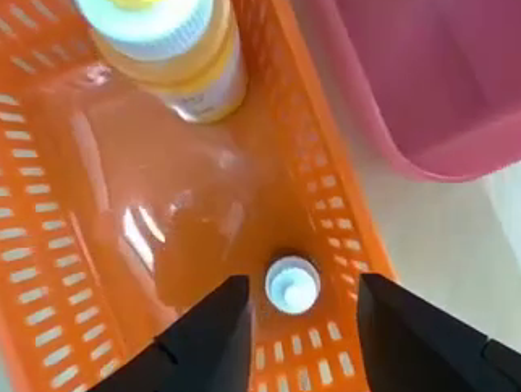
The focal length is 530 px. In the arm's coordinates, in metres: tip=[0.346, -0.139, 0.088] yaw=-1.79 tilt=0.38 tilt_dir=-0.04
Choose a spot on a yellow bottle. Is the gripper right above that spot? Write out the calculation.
Yellow bottle: pixel (152, 8)
Going straight down, the gripper lands at: (314, 278)
Gap right in the image ≈ -0.034 m
Gap up in the image ≈ 0.061 m
Image right, in the arm's axes = (cos(yaw), sin(yaw)) = (cos(-1.79), sin(-1.79)) = (-0.217, -0.976)
Image up, in the arm's axes = (-sin(yaw), cos(yaw)) = (0.976, -0.217)
Move = gap right · image right + gap up · image up = -0.034 · (-0.217, -0.976) + 0.061 · (0.976, -0.217) = (0.067, 0.020) m
New position = tip + move = (0.346, -0.139) + (0.067, 0.020) = (0.413, -0.119) m
Distance to move = √(0.067² + 0.020²) = 0.070 m
Lined up (within 0.02 m)? 0.070 ≥ 0.02, so no
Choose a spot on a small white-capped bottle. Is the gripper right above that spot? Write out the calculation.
Small white-capped bottle: pixel (293, 284)
Going straight down, the gripper lands at: (314, 278)
Gap right in the image ≈ -0.007 m
Gap up in the image ≈ -0.002 m
Image right, in the arm's axes = (cos(yaw), sin(yaw)) = (cos(-1.79), sin(-1.79)) = (-0.217, -0.976)
Image up, in the arm's axes = (-sin(yaw), cos(yaw)) = (0.976, -0.217)
Move = gap right · image right + gap up · image up = -0.007 · (-0.217, -0.976) + (-0.002) · (0.976, -0.217) = (0.000, 0.007) m
New position = tip + move = (0.346, -0.139) + (0.000, 0.007) = (0.346, -0.132) m
Distance to move = √(0.000² + 0.007²) = 0.007 m
Lined up (within 0.02 m)? 0.007 < 0.02, so yes
